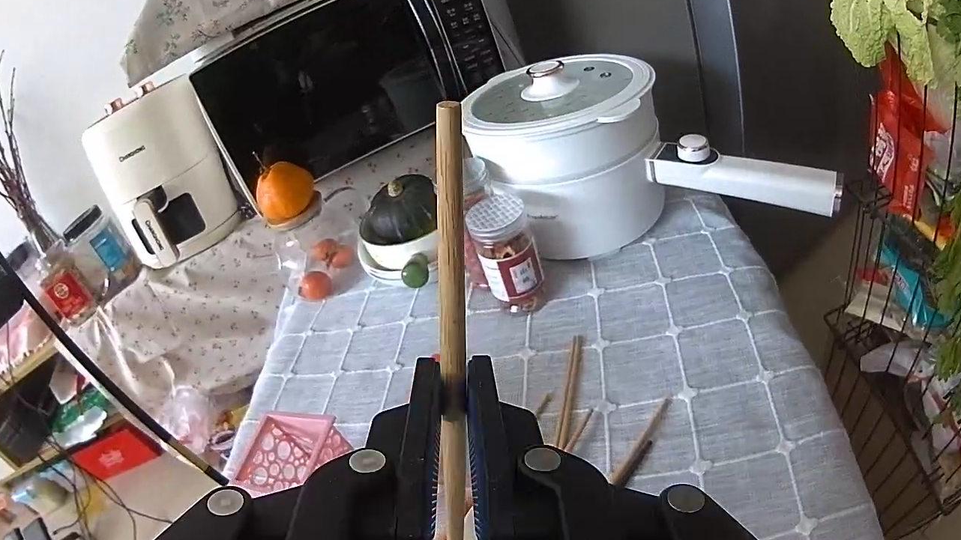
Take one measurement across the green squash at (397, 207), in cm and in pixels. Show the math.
Actual size: about 7.9 cm
Endpoints: (395, 179), (400, 243)
Apparent size = sqrt((400 - 395)^2 + (243 - 179)^2) = 64 px
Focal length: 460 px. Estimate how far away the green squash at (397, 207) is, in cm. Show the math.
Depth = focal length * actual size / apparent size = 460 * 7.9 / 64 = 56.8 cm
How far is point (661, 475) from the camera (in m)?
0.290
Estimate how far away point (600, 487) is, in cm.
6.7
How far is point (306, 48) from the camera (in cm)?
57.5
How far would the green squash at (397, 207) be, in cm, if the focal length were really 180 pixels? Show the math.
Depth = focal length * actual size / apparent size = 180 * 7.9 / 64 = 22.2 cm
